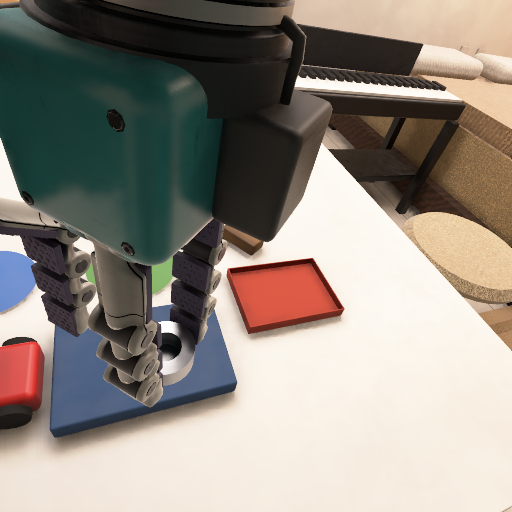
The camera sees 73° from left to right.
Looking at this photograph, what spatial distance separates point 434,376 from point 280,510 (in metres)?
0.26

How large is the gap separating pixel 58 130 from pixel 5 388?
337mm

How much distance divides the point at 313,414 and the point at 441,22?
3.89 m

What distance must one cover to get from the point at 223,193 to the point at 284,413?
0.34 metres

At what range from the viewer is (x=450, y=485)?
0.36 metres

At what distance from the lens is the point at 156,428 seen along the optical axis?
346 mm

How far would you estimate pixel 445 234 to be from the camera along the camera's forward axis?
1.26 m

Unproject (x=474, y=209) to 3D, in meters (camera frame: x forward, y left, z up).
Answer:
(1.921, -1.219, 0.259)

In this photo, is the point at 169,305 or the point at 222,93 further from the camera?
the point at 169,305

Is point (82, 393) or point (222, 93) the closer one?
point (222, 93)

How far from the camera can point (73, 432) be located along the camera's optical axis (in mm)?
326

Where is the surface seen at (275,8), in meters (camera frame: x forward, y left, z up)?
(0.076, -0.004, 0.054)

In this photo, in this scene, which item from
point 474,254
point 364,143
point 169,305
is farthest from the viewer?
point 364,143

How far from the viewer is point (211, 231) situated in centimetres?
17.0

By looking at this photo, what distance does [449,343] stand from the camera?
49.9 centimetres

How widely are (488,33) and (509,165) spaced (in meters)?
2.54

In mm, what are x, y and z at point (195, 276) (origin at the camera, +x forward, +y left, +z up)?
(186, 33, -11)

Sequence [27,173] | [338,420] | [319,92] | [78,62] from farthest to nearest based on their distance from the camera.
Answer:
[319,92] → [338,420] → [27,173] → [78,62]

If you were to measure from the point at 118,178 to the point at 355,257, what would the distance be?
561mm

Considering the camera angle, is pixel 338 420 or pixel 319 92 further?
pixel 319 92

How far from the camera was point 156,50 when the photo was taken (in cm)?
6.9

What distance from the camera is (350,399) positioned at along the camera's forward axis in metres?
0.41

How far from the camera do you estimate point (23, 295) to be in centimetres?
42.1
